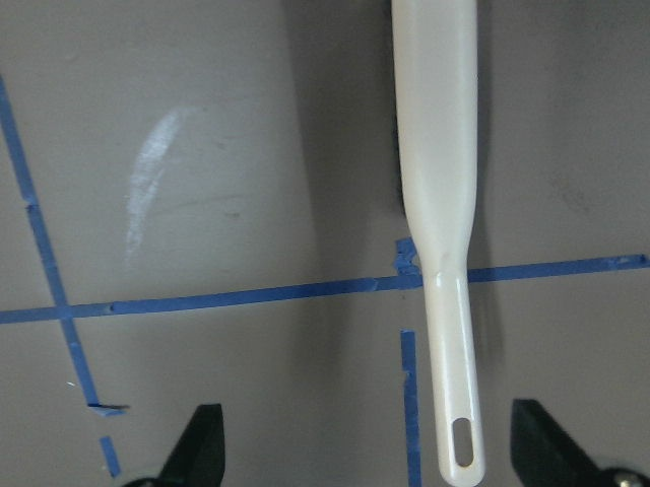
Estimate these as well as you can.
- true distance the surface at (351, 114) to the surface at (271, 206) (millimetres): 77
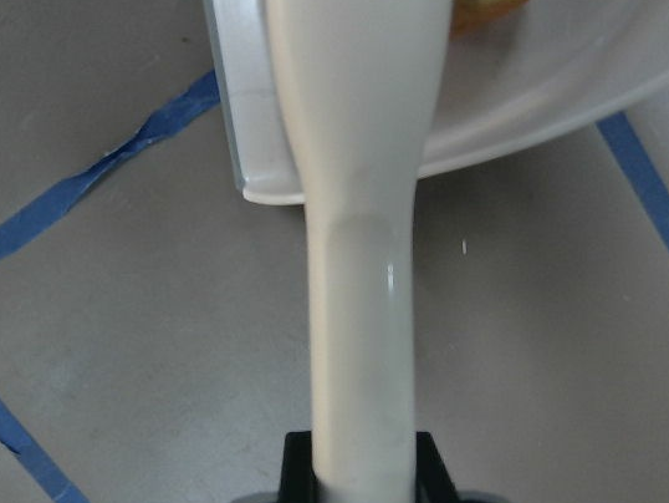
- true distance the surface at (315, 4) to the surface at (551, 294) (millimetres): 141
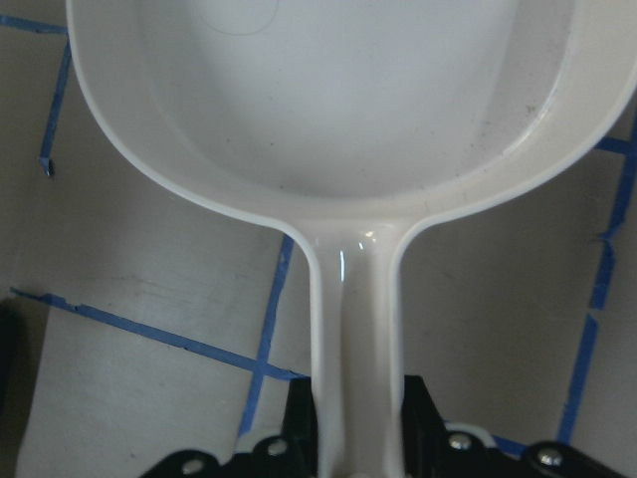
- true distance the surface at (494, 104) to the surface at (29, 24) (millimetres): 370
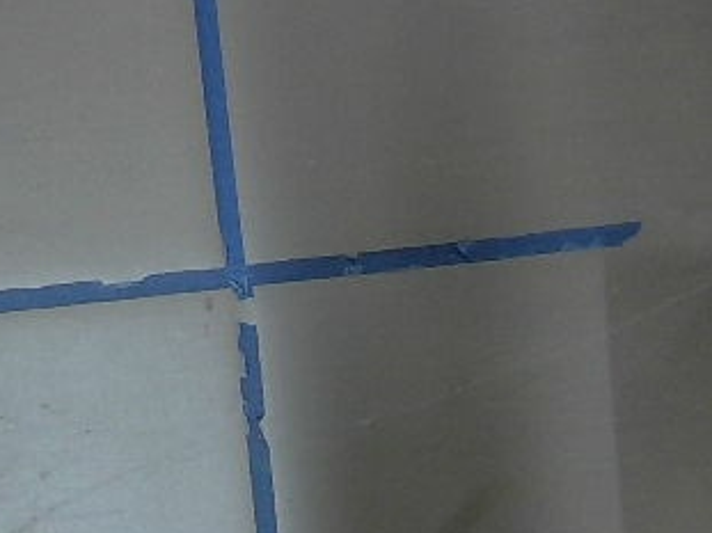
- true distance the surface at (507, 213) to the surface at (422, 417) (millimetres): 101
